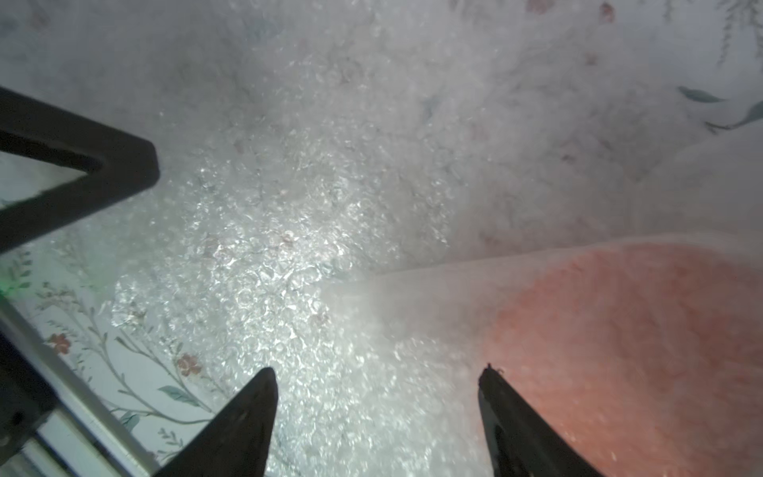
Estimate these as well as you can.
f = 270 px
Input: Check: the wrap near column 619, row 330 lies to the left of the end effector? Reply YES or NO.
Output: NO
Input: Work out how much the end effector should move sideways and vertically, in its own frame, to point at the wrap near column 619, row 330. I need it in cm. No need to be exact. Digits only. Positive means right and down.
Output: 15, 4
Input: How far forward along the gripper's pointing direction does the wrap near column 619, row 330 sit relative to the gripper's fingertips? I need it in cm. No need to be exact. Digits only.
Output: 6
